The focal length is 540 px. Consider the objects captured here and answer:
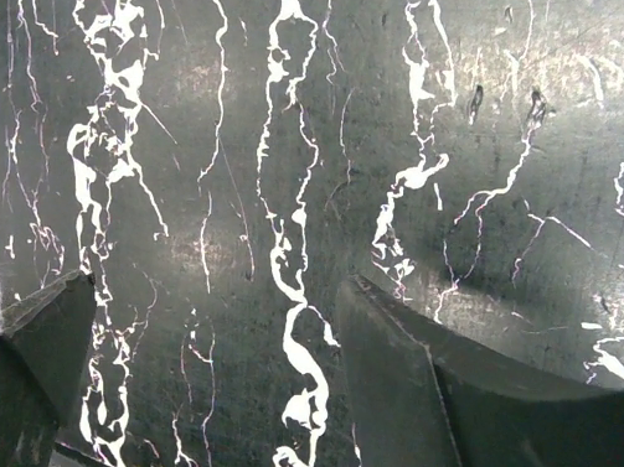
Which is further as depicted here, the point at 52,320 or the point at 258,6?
the point at 258,6

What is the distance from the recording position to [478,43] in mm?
218

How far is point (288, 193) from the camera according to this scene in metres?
0.26

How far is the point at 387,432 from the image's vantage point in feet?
0.34

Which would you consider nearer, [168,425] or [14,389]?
[14,389]

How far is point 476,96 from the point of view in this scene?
221 millimetres

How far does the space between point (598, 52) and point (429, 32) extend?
6.0 centimetres

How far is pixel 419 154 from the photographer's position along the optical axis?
23.2 cm

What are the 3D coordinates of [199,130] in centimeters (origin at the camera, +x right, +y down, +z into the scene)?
(-5.9, -5.3, 27.1)

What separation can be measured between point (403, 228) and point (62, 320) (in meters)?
0.16

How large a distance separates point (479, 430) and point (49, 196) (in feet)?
1.04

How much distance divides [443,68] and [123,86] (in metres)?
0.17

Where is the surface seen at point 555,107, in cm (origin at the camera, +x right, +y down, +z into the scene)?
(8.9, -4.7, 21.1)

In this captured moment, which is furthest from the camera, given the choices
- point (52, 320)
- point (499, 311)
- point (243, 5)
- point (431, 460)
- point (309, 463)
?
point (309, 463)

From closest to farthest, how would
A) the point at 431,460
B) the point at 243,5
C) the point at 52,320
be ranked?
the point at 431,460 → the point at 52,320 → the point at 243,5

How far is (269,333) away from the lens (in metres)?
0.27

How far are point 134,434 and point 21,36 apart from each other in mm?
256

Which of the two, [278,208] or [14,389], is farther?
[278,208]

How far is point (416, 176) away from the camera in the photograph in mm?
234

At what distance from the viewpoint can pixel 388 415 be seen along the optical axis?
0.336ft

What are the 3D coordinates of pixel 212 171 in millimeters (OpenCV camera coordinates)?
(-51, -32, 271)

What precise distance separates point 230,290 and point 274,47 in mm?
123

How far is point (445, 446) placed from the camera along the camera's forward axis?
7.7 cm
